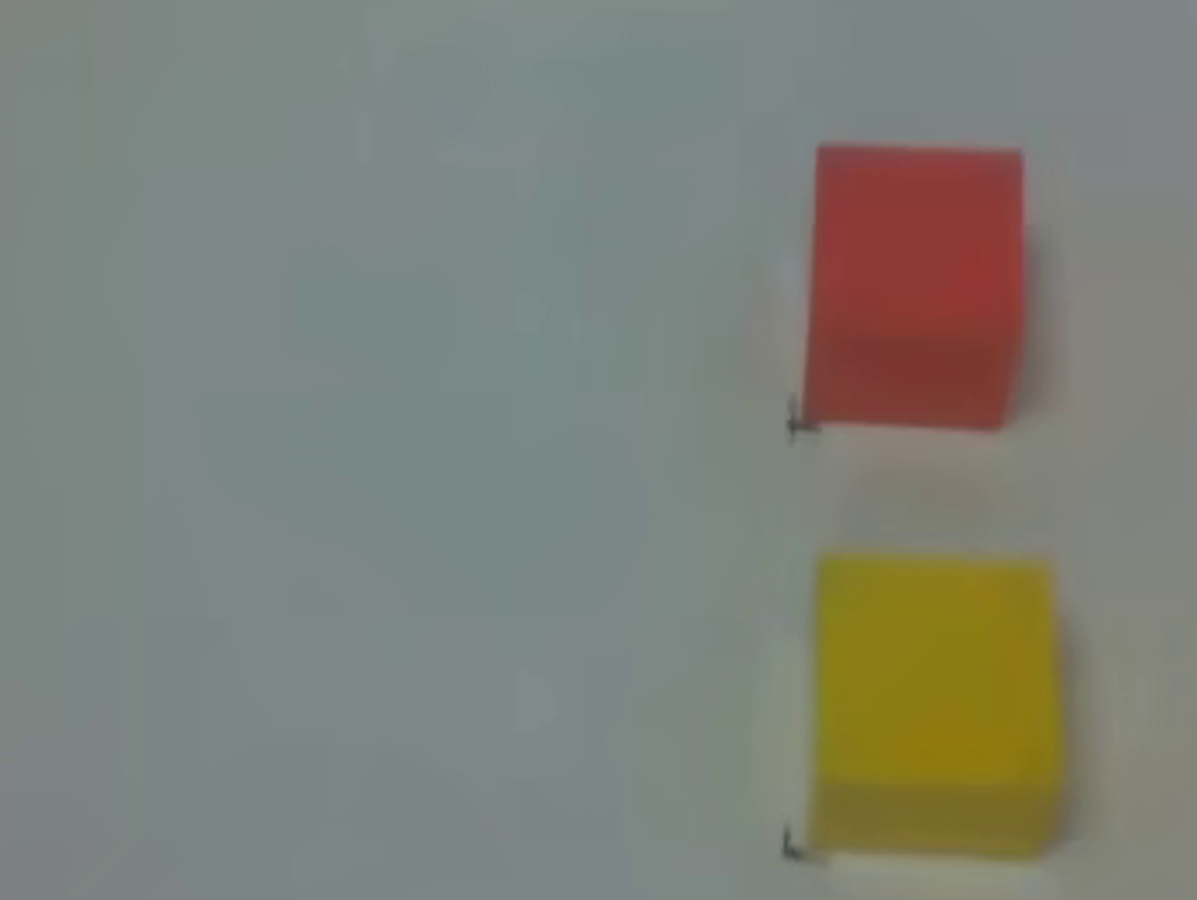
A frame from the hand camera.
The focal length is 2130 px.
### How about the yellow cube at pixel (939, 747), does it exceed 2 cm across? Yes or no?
yes

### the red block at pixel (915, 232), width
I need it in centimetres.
About 4 cm, judging by the image.

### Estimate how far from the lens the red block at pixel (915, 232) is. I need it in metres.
Approximately 0.41 m.

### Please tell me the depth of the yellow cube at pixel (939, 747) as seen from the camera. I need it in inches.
I'd estimate 14 in.

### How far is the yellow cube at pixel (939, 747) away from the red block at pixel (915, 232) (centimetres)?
I'd say 10 cm.

